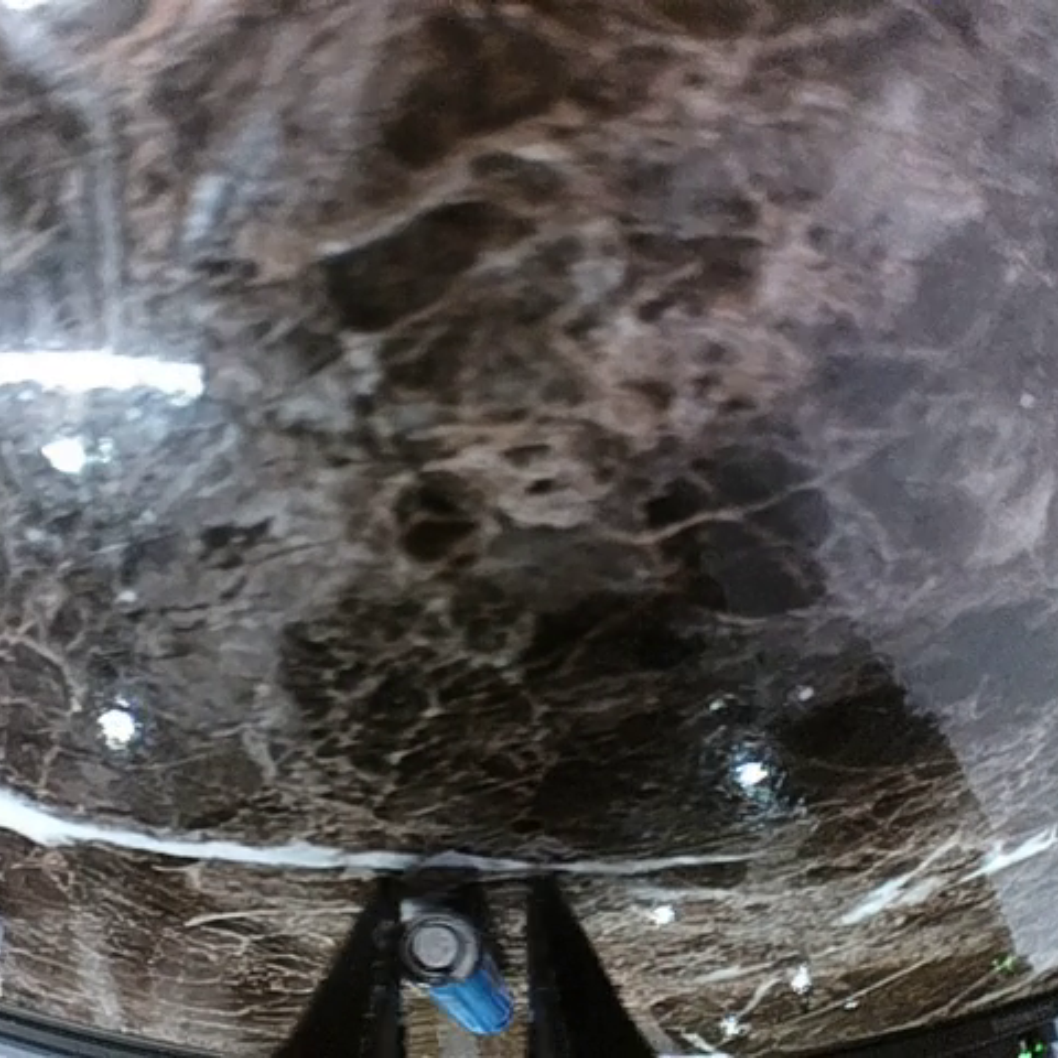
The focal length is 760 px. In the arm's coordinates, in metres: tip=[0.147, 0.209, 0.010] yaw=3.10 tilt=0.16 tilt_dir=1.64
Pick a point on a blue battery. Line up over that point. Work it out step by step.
Blue battery: at (446, 957)
Going straight down, the gripper lands at: (465, 905)
Offset right in the picture ~ -0.002 m
Offset up in the picture ~ 0.011 m, after correcting for the viewing angle (in raw pixels, the point is below the landing spot)
Picture right, in the arm's axes = (cos(yaw), sin(yaw)) = (cos(3.10), sin(3.10)) = (-0.999, 0.042)
Picture up, in the arm's axes = (-sin(yaw), cos(yaw)) = (-0.042, -0.999)
Move = offset right * picture right + offset up * picture up = -0.002 * (-0.999, 0.042) + 0.011 * (-0.042, -0.999) = (0.002, -0.011) m
Goal = tip + move = (0.147, 0.209) + (0.002, -0.011) = (0.149, 0.198) m
Distance to move = sqrt(0.002**2 + (-0.011)**2) = 0.011 m
Lined up before moving (within 0.02 m)? 0.011 < 0.02, so yes
